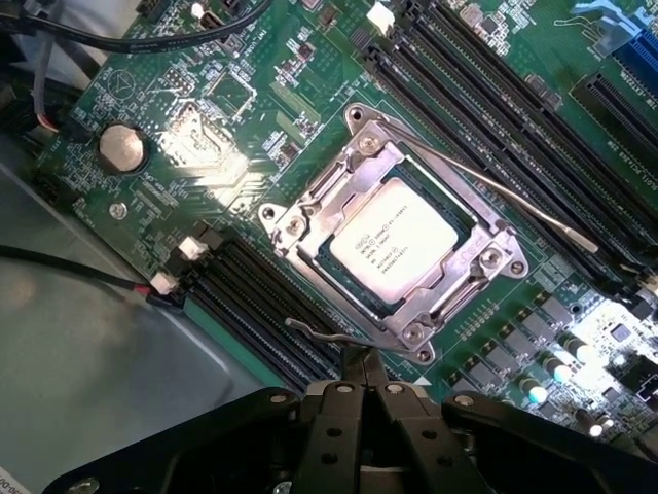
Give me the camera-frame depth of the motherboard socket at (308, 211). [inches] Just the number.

6.8

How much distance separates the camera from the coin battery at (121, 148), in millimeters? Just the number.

173

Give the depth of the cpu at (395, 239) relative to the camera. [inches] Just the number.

6.5

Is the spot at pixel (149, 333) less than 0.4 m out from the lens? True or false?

true

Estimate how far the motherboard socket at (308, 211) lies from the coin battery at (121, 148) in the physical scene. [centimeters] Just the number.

8.5

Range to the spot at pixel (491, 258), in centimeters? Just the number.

16.6

